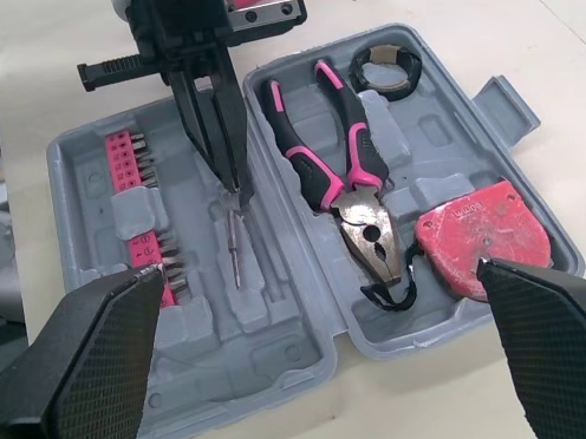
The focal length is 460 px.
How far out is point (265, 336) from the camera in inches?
8.63

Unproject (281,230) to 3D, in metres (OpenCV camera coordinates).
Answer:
(-0.006, 0.006, 0.238)

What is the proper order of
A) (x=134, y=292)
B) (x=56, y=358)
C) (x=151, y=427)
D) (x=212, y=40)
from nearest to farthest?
(x=56, y=358) < (x=134, y=292) < (x=151, y=427) < (x=212, y=40)

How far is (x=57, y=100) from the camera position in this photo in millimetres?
317

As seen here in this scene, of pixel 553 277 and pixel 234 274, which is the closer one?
pixel 553 277

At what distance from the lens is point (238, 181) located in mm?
245

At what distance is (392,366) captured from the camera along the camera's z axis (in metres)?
0.215

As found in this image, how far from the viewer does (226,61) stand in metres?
0.236

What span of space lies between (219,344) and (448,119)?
18.3 centimetres

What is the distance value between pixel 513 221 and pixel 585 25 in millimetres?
183

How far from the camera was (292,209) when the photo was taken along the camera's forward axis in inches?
9.62

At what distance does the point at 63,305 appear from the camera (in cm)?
7.2

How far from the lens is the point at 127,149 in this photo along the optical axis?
27.3 centimetres

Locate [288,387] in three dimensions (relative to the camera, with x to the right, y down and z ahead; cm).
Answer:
(-0.2, 7.4, 20.1)

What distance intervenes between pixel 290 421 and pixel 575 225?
0.587 feet

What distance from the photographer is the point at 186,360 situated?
0.216 meters

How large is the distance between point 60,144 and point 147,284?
0.741ft

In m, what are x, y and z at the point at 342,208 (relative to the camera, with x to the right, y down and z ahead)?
(0.025, -0.006, 0.244)

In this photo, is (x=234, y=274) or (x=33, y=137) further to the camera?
(x=33, y=137)

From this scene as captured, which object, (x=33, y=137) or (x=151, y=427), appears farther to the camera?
(x=33, y=137)

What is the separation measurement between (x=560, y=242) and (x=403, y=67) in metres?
0.145

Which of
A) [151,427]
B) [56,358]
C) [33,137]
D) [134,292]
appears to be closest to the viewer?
[56,358]
